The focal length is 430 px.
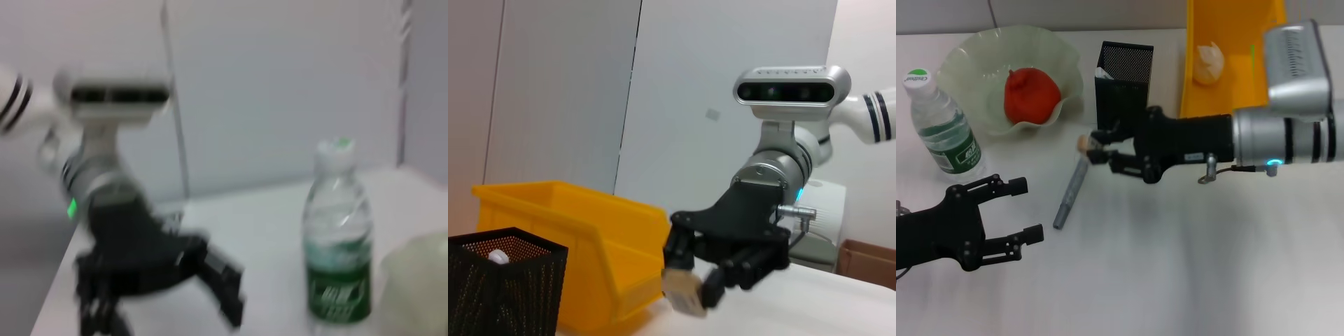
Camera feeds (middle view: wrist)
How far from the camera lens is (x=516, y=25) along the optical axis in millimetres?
600

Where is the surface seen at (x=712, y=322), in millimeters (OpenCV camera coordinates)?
(56, 187, 523)

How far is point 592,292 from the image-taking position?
42.8cm

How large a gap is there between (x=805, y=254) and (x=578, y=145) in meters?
2.092

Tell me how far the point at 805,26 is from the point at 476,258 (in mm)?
762

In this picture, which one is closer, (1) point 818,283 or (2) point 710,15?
(1) point 818,283

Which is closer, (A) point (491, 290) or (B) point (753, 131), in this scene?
(A) point (491, 290)

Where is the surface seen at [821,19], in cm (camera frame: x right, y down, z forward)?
(30.3, -29.7, 84.6)

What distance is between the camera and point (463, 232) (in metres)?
0.583

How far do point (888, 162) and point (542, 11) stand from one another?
255.4 cm

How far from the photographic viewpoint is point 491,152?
1.975ft

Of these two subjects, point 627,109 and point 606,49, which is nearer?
point 606,49

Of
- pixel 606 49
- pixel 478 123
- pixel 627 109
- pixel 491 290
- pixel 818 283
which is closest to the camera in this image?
pixel 491 290

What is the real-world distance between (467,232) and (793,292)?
0.491m

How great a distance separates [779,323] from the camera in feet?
1.809

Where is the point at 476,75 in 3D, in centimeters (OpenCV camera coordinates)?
(-24.4, -12.1, 55.2)

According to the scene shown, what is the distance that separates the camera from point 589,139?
84.8cm

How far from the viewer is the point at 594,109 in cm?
84.5

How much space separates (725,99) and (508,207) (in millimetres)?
559

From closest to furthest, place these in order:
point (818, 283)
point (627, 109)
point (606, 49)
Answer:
1. point (818, 283)
2. point (606, 49)
3. point (627, 109)

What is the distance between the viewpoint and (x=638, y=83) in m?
0.960

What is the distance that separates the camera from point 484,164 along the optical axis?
593 millimetres

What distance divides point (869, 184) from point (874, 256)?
45.1 cm
